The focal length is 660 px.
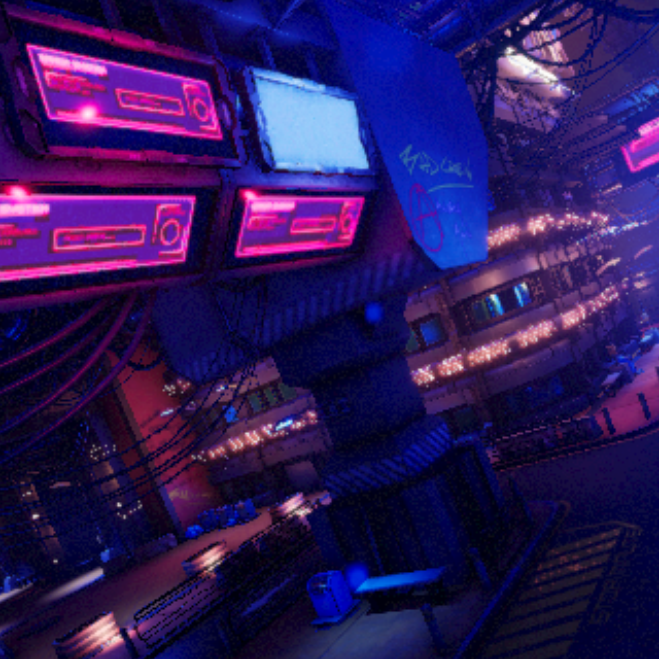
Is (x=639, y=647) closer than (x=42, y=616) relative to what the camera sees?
Yes

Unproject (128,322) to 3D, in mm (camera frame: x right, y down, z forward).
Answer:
(-7516, -78, 25692)

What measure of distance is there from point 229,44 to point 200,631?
56.5ft

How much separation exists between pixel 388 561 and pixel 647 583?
665 cm

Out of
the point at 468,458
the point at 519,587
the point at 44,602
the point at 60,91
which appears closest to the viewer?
the point at 60,91

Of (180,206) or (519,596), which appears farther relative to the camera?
(519,596)

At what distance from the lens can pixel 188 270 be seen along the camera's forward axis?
10.9 meters

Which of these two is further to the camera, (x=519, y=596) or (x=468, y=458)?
(x=468, y=458)

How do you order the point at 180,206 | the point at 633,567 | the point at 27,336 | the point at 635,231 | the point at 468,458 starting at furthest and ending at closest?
the point at 635,231
the point at 27,336
the point at 468,458
the point at 633,567
the point at 180,206

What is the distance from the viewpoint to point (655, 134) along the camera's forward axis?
4698cm

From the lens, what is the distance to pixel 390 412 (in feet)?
57.0

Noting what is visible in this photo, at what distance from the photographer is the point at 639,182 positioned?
50.4 meters

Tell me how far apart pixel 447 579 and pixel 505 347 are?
15972 mm

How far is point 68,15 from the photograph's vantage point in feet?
32.0

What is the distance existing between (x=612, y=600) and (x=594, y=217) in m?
32.7

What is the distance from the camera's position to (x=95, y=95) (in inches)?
343

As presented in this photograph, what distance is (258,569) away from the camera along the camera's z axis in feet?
82.4

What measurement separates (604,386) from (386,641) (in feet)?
69.7

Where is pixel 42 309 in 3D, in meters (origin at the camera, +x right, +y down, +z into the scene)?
(-9.14, -0.45, 22.01)

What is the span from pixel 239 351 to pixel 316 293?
191 inches

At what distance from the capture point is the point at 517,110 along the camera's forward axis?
36972 millimetres

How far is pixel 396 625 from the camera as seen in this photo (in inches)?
580

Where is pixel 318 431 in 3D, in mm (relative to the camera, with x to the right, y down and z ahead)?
(-577, 5940, 36903)
